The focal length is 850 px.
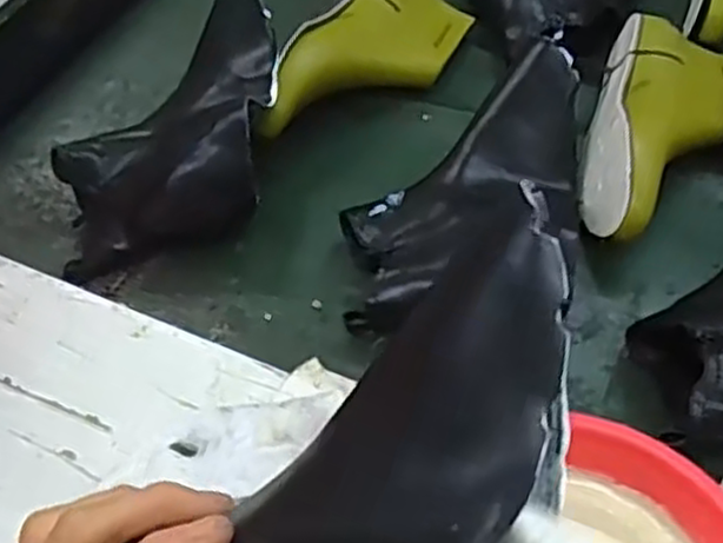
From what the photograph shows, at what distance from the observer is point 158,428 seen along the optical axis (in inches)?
19.89

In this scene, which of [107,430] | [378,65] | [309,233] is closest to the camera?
[107,430]

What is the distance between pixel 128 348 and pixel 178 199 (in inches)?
5.21

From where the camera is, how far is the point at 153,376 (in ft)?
1.730

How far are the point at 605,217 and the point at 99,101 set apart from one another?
0.459 m

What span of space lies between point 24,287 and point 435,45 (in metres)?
0.399

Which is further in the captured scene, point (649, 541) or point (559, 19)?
point (559, 19)

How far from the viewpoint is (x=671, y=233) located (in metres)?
0.648

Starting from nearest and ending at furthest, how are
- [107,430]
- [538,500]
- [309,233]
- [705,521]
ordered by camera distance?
[538,500], [705,521], [107,430], [309,233]

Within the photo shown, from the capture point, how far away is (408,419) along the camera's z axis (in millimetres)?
240

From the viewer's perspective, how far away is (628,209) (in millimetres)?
583

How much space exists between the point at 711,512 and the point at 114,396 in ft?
1.125

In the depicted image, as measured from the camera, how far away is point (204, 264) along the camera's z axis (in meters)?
0.638

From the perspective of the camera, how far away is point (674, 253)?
0.632m

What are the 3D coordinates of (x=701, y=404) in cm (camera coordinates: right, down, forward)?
(19.1, 7.5, 48.0)

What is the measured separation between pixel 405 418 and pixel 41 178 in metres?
0.556

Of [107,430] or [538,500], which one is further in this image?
[107,430]

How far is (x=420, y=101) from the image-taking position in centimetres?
74.9

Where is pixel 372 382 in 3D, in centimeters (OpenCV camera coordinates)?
(0.3, 3.3, 25.5)

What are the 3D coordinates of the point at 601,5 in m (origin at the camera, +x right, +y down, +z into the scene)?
(0.210, -0.233, 0.742)

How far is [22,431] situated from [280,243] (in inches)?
9.17

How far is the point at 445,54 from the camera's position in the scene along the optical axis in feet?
2.447

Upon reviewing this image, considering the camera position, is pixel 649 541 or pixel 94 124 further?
pixel 94 124
